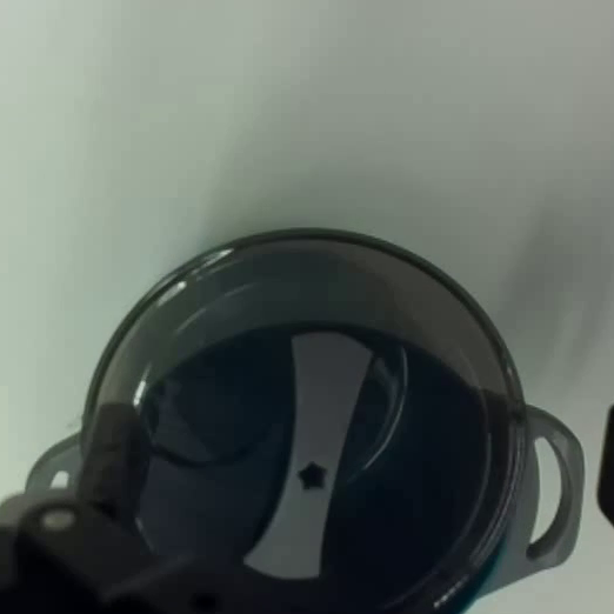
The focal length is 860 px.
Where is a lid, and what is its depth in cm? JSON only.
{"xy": [314, 414], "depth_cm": 20.5}
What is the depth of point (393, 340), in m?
0.21
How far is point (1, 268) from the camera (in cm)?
28.9
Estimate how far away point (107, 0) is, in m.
0.26
